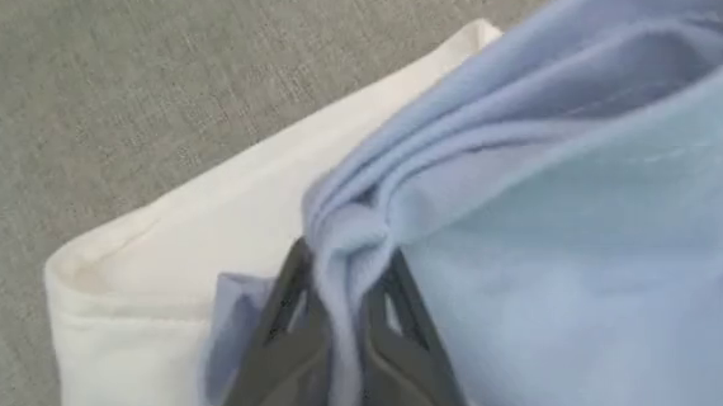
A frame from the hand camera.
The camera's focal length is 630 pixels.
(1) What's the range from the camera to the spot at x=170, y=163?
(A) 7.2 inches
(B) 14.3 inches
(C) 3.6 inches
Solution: A
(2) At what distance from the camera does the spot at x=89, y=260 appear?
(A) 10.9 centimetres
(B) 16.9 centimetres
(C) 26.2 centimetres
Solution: B
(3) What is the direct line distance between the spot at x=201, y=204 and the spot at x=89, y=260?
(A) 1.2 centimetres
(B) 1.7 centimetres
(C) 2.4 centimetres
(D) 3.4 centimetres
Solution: D
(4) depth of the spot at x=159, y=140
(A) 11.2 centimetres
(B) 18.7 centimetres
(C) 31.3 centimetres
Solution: B
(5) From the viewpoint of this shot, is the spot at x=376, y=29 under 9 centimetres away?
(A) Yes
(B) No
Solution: B
